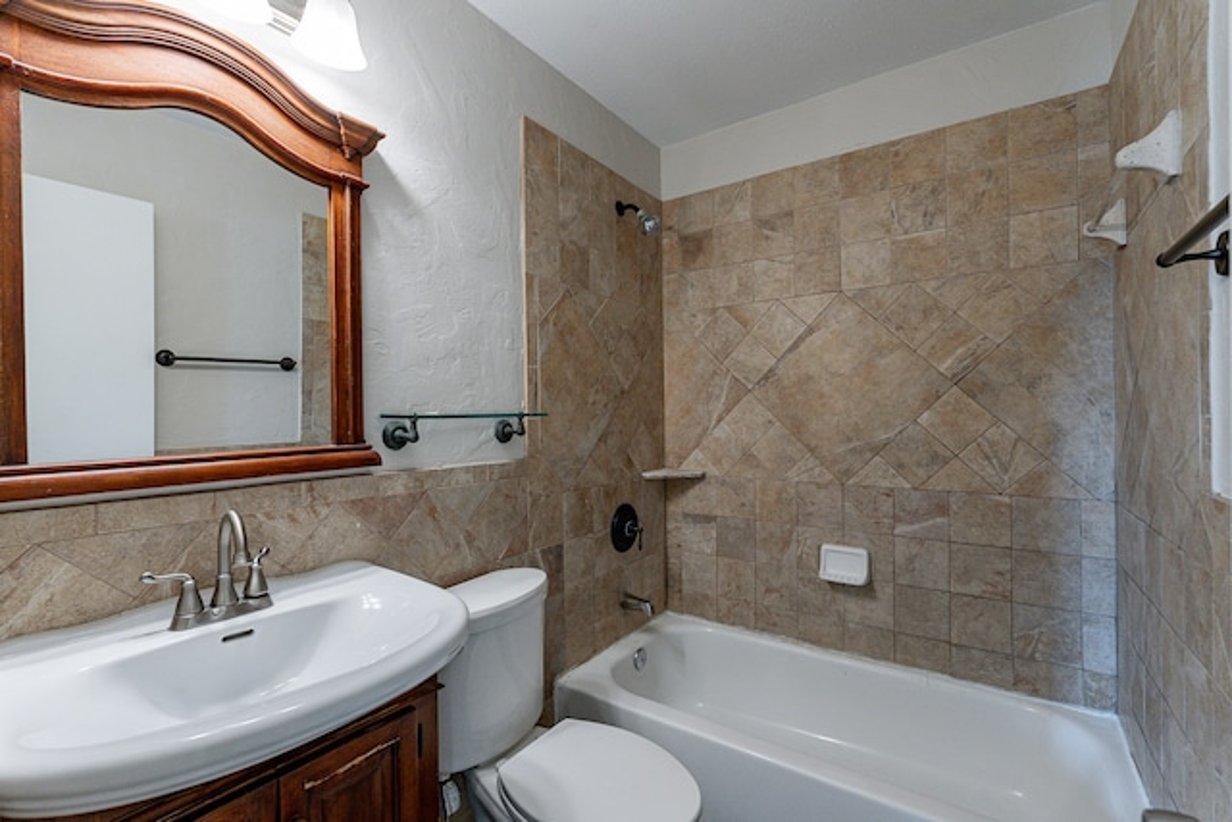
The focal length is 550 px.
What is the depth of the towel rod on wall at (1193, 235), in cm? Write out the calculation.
Edges: (1224, 195), (1224, 277)
True size ~ 12.7 cm
Apparent size = 277 - 195 = 82 px
Distance = focal length * true size / apparent size = 550 * 12.7 / 82 = 85.2 cm
